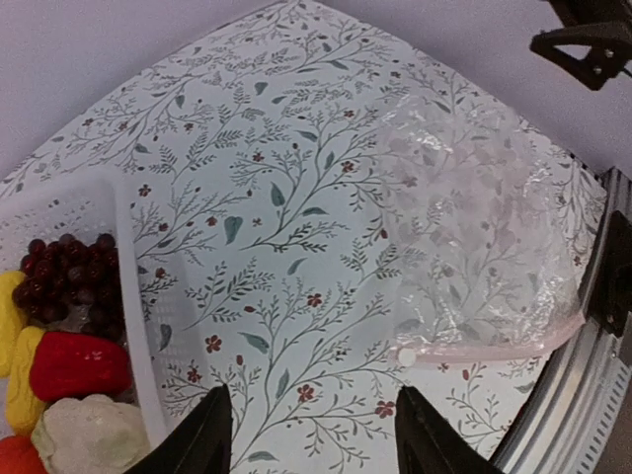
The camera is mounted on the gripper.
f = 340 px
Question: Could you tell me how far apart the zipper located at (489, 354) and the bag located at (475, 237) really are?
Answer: approximately 131 mm

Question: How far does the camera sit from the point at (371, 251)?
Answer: approximately 341 mm

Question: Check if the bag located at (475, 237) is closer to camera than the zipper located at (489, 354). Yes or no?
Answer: no

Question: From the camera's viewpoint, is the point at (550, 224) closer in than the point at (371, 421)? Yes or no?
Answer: no

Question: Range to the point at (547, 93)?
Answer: approximately 447 mm

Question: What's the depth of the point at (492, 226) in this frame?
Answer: approximately 360 mm

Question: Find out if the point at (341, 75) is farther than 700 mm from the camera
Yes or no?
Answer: no

